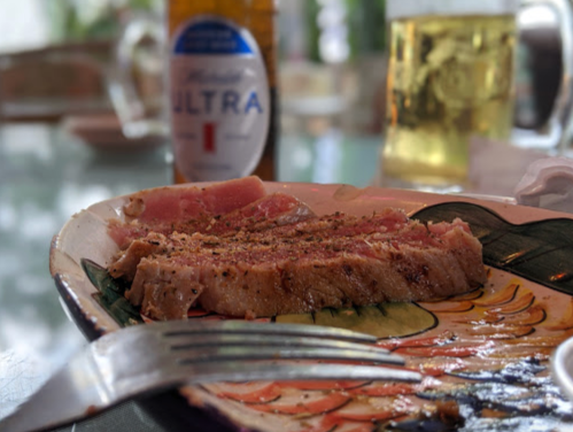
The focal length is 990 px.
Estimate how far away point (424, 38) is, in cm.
49.6
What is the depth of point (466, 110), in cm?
49.6
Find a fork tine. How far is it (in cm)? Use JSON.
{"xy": [299, 371], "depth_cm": 22.8}
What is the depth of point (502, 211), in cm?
34.1
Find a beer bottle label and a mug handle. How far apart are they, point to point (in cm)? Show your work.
Beer bottle label: at (217, 99), depth ≈ 45.9 cm
Mug handle: at (126, 79), depth ≈ 75.7 cm
Offset in the image plane ≈ 10.3 cm
Depth offset = 75.7 − 45.9 = 29.8 cm
Distance = √(offset in the image plane² + depth offset²) = √(10.3² + 29.8²) = 31.5 cm
